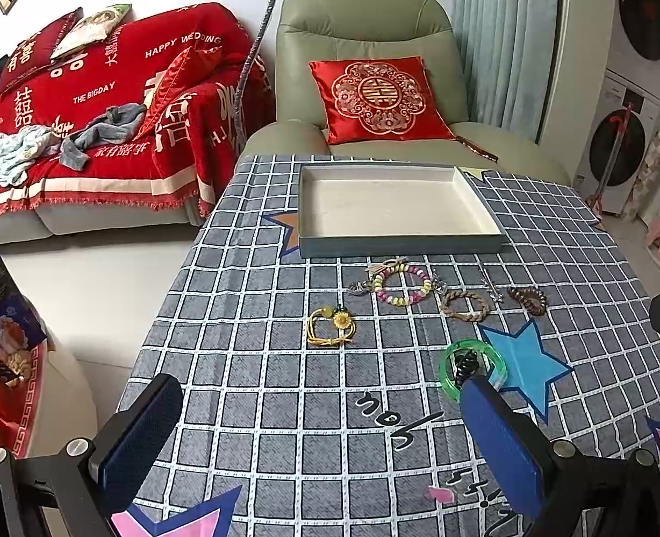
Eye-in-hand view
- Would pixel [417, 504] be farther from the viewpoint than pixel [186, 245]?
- nope
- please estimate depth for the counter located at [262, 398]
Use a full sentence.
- The camera is separated from the counter located at [262, 398] by 29.2 centimeters.
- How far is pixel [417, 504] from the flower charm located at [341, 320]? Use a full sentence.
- The distance of pixel [417, 504] from the flower charm located at [341, 320] is about 20.5 centimeters.
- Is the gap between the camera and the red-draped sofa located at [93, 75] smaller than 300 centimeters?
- yep
